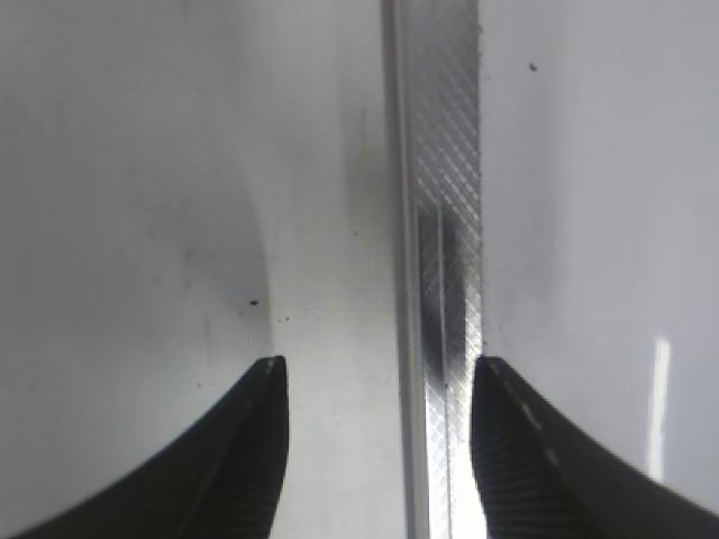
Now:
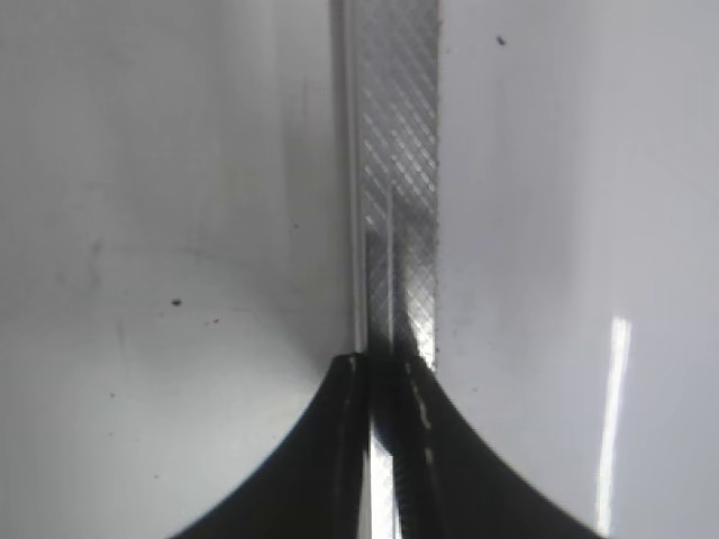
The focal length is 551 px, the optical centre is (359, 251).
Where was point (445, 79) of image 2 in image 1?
[485, 105]
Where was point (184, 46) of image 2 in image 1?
[265, 84]
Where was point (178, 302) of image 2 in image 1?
[255, 302]
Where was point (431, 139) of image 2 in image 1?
[474, 154]
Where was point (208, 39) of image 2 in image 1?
[284, 78]
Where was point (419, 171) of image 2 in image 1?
[464, 182]
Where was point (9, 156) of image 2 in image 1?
[121, 178]
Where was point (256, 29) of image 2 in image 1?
[324, 69]
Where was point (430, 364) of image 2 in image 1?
[476, 358]
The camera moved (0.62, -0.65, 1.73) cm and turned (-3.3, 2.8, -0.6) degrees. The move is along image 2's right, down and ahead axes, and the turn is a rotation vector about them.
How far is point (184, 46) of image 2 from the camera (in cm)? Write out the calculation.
Match in image 1: (265, 84)
Lens distortion: small
Without the rotation = (265, 84) rotated by (3.3, -2.8, 0.6) degrees = (237, 46)
Disparity in x = 237 - 184 = 53 px
Pixels from centre = 237 - 359 = -122 px
Depth = (focal length * move right - pixels from centre * move ahead) / disparity = (551 * 0.62 - (-122) * 1.73) / 53 = (341.62 - (-211.06)) / 53 = 552.68 / 53 = 10.4 cm
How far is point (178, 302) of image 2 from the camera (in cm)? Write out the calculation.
Match in image 1: (255, 302)
Lens distortion: small
Without the rotation = (255, 302) rotated by (3.3, -2.8, 0.6) degrees = (227, 269)
Disparity in x = 227 - 178 = 49 px
Pixels from centre = 227 - 359 = -132 px
Depth = (focal length * move right - pixels from centre * move ahead) / disparity = (551 * 0.62 - (-132) * 1.73) / 49 = (341.62 - (-228.36)) / 49 = 569.98 / 49 = 11.6 cm
